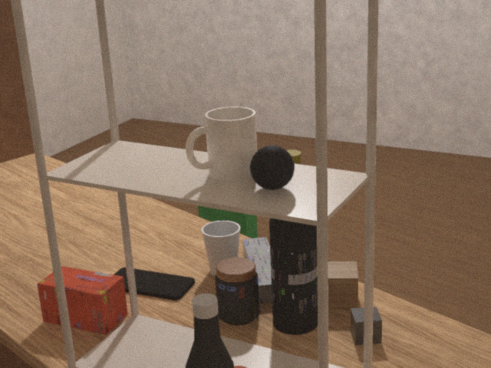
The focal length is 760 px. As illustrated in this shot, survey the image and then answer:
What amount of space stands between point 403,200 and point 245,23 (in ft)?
5.508

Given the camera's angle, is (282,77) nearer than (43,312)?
No

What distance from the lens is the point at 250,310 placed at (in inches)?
49.49

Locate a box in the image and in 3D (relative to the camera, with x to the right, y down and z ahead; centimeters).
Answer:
(85, 300), at (-26.4, 19.2, 124.7)

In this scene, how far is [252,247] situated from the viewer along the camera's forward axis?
4.787 ft

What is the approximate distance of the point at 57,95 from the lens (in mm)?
4750

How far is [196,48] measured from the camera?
5.046 m

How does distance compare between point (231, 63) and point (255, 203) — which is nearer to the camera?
point (255, 203)

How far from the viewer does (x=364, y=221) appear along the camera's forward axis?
3.625 meters

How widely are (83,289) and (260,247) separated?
366mm

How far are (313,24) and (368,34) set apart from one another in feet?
12.348

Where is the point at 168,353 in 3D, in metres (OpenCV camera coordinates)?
(-0.121, 0.267, 1.187)

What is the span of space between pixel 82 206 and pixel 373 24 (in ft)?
3.440

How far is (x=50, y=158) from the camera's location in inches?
83.84

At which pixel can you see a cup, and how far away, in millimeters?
[220, 244], 1393 millimeters

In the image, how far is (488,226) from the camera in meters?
3.514

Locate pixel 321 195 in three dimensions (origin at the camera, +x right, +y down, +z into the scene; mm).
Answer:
(85, 12, 846)

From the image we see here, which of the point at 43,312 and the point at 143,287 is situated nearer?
the point at 43,312

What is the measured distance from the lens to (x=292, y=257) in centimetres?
118.1
